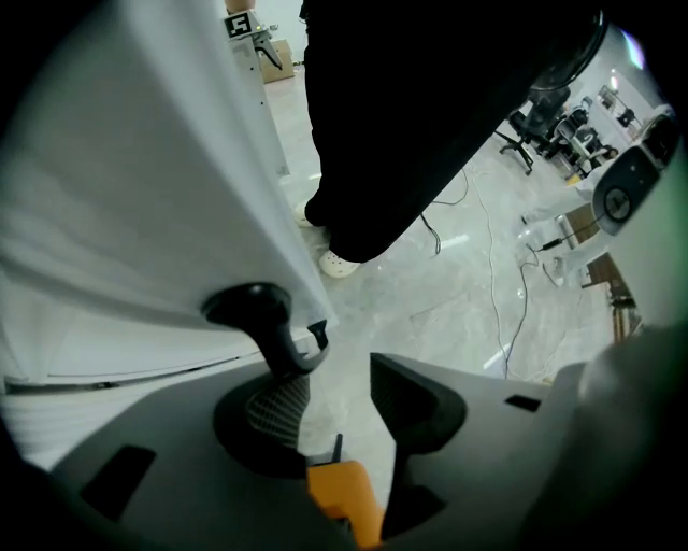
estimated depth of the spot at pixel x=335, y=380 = 539 mm.
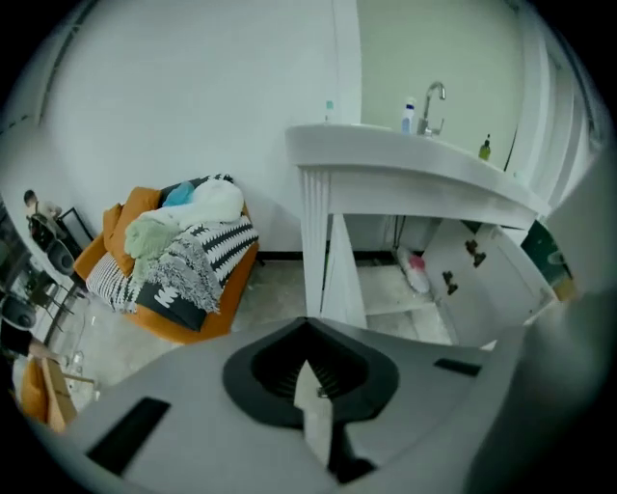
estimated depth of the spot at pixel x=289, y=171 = 645 mm.
